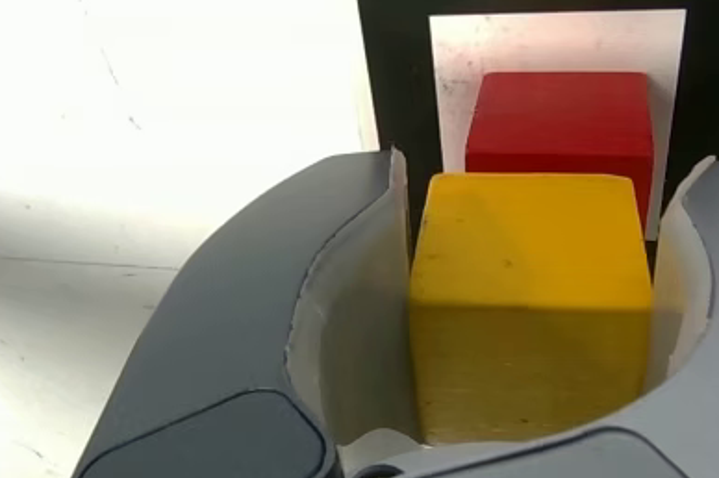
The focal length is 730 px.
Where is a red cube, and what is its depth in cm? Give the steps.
Position in the image: (577, 123)
Endpoints: (475, 108), (653, 153)
Size in the image = sqrt((653 - 475)^2 + (153 - 108)^2) = 184 px
True size: about 4.3 cm
Depth = focal length * true size / size in the image = 730 * 4.3 / 184 = 17.1 cm
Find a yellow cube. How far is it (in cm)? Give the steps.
Position in the image: (530, 289)
Endpoints: (410, 308), (649, 308)
Size in the image = 649 - 410 = 239 px
True size: about 3.6 cm
Depth = focal length * true size / size in the image = 730 * 3.6 / 239 = 11.0 cm
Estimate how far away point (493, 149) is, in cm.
15.7
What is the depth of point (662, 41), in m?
0.175
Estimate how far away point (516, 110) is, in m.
0.170
